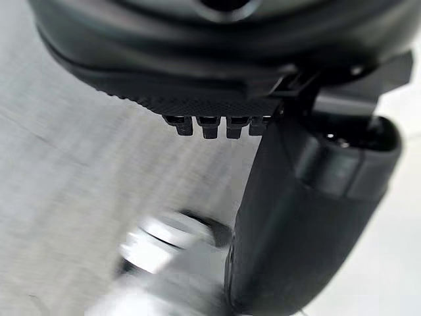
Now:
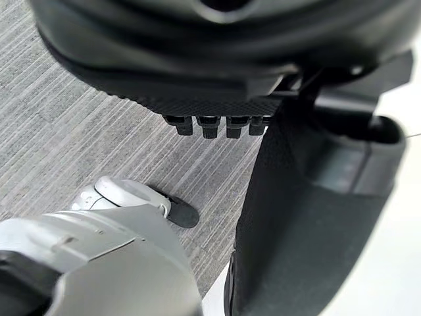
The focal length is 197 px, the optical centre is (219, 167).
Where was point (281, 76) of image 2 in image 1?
on the gripper
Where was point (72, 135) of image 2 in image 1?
[109, 174]
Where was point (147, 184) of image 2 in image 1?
[180, 210]
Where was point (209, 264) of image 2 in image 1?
hidden
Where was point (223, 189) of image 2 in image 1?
hidden
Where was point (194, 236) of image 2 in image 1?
hidden
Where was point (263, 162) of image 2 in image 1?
on the gripper
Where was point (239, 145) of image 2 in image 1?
hidden
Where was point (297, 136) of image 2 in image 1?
on the gripper
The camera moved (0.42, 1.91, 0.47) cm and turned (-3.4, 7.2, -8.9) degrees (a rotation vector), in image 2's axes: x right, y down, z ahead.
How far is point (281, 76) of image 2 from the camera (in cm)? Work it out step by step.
Same point in image 1: it moves with the camera, so can't triangulate
Estimated depth ≈ 5.1 cm
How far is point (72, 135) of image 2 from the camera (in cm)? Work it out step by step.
Same point in image 1: (109, 174)
Lens distortion: small
With the camera's turn undone = (109, 174) rotated by (3.4, -7.2, 8.9) degrees = (75, 142)
Shift in y = 142 - 135 = 7 px, too small to triangulate
Estimated depth ≈ 54.8 cm
